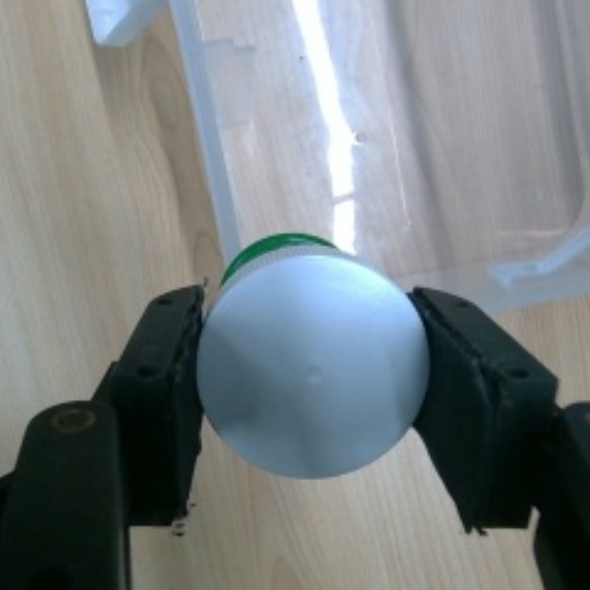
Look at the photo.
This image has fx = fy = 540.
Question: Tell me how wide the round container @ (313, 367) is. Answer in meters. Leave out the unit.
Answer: 0.039

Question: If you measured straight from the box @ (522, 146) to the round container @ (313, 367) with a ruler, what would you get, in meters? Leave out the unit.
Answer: 0.237

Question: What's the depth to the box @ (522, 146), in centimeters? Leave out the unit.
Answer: 27.0

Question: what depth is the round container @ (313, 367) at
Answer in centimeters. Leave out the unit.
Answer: 8.8

